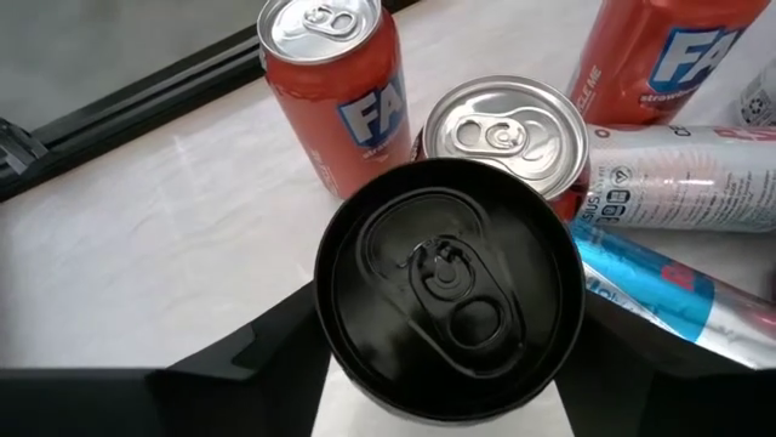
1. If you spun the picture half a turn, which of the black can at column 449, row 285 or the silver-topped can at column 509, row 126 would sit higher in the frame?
the black can
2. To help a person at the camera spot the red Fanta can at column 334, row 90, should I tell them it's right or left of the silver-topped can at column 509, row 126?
left
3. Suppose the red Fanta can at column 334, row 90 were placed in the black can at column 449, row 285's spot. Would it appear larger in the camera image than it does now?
yes
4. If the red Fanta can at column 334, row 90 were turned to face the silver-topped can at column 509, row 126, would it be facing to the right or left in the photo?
right
